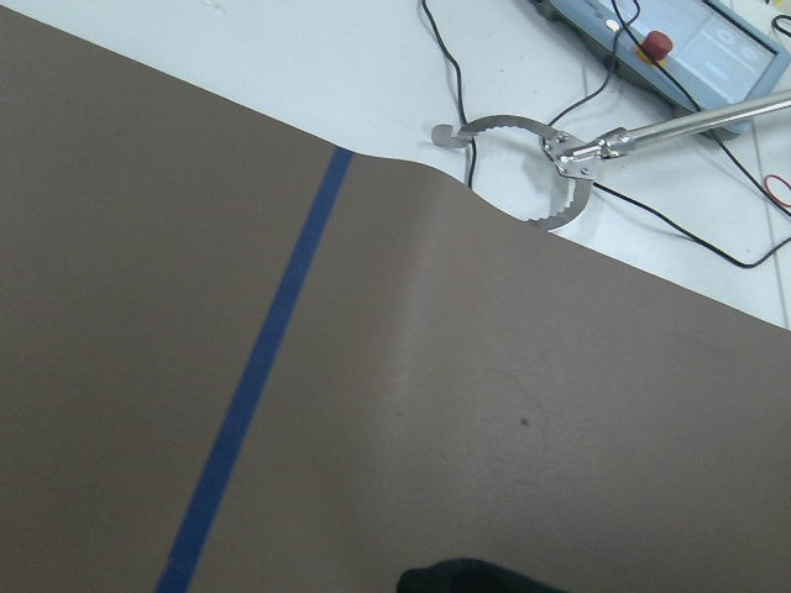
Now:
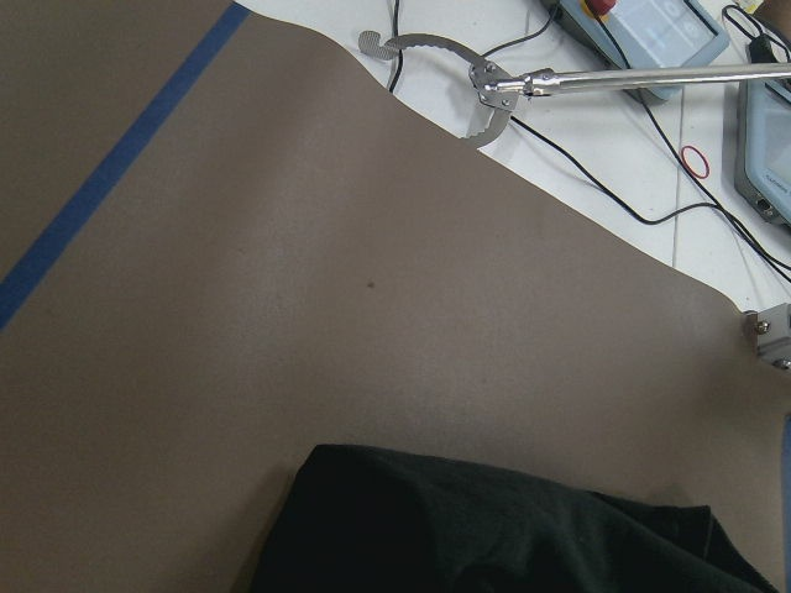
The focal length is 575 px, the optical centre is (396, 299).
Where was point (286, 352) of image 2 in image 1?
[460, 516]
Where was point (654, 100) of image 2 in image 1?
[727, 135]
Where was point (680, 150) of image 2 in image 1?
[762, 180]
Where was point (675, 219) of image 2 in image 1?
[774, 257]
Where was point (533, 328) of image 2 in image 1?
[690, 435]
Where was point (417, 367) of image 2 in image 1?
[588, 505]
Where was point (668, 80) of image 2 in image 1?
[738, 116]
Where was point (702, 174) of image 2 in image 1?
[790, 203]
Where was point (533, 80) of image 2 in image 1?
[607, 143]
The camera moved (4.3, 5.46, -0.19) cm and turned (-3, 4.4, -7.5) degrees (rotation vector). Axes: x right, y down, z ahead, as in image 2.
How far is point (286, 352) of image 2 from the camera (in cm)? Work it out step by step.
Match in image 1: (460, 516)
Lens distortion: small
Without the rotation = (460, 516) rotated by (3, -4.4, 7.5) degrees = (389, 485)
Disparity in y = 485 - 352 = 133 px
Pixels from centre = 485 - 299 = 186 px
Depth = (focal length · move down - pixels from centre · move ahead) / disparity = (575 · 5.46 - 186 · (-0.19)) / 133 = (3139.5 - (-35.34)) / 133 = 3174.84 / 133 = 23.9 cm
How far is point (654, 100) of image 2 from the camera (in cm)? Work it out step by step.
Match in image 1: (727, 135)
Lens distortion: small
Without the rotation = (727, 135) rotated by (3, -4.4, 7.5) degrees = (694, 150)
Disparity in y = 150 - 100 = 50 px
Pixels from centre = 150 - 299 = -149 px
Depth = (focal length · move down - pixels from centre · move ahead) / disparity = (575 · 5.46 - (-149) · (-0.19)) / 50 = (3139.5 - 28.31) / 50 = 3111.19 / 50 = 62.2 cm
